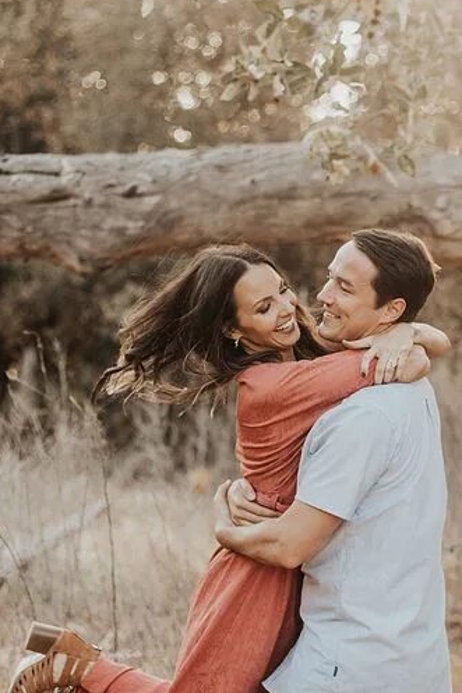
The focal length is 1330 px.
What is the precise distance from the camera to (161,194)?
21.8 feet

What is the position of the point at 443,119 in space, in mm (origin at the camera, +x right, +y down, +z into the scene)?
(1243, -1335, 7737)

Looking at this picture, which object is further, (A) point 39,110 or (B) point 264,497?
(A) point 39,110

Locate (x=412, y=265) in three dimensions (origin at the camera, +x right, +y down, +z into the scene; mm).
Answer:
(390, -174, 2836)

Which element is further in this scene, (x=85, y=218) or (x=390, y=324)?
(x=85, y=218)

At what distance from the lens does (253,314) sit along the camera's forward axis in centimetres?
285

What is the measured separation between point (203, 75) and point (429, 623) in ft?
24.0

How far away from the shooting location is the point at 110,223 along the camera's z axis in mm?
6692

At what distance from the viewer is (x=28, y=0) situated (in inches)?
374

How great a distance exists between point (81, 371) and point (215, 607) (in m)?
7.09

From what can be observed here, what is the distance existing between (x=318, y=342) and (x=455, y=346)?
6.35 meters

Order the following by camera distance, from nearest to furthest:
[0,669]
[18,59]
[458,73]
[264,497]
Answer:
[264,497] → [0,669] → [458,73] → [18,59]

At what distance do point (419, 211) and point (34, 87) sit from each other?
443cm

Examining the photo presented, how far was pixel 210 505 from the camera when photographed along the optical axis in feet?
22.5

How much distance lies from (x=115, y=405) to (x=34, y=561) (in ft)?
14.8

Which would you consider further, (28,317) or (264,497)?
(28,317)

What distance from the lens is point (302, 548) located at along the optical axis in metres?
2.62

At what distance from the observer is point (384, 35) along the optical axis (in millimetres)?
5159

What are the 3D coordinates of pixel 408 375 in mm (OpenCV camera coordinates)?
(366, 60, 2722)

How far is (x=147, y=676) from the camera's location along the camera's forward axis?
3.08 meters

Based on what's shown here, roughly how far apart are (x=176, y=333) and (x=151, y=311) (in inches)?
3.0

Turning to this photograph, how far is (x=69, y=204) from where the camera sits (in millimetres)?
6767

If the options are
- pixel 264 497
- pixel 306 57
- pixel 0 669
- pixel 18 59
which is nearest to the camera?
pixel 264 497
